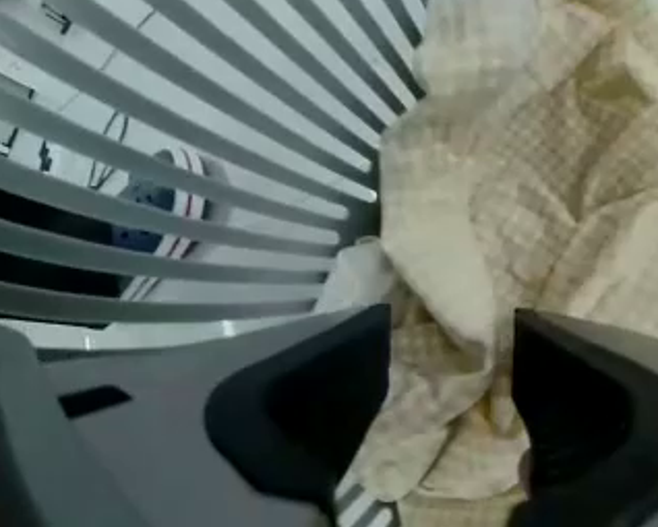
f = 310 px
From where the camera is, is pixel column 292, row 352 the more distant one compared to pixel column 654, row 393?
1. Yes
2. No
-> 1
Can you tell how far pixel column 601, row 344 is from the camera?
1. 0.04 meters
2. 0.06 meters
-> 2
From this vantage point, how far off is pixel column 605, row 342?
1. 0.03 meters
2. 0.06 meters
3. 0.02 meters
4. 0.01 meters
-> 2
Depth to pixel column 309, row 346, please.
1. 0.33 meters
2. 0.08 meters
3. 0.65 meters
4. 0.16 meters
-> 2
